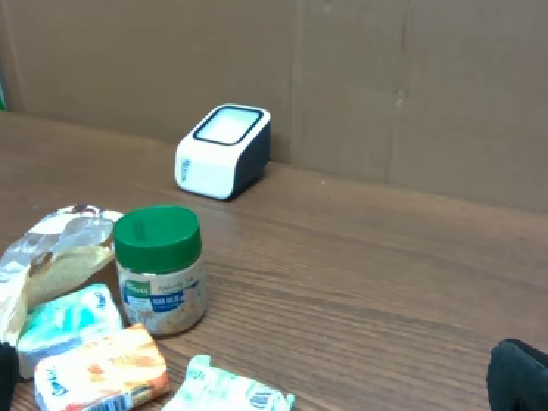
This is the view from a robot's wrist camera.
Input: The length of the jar is what, in mm? No need to be exact. Answer in a sentence.
Output: The true length of the jar, not its pixel size, is 99 millimeters.
Input: Does the jar stretch wider than 100 millimeters? True or false?
Output: false
Input: What's the distance from my viewpoint to the jar, in mm? No need to be exact. Answer in a sentence.
Output: Relative to the camera, the jar sits at a depth of 343 millimeters.
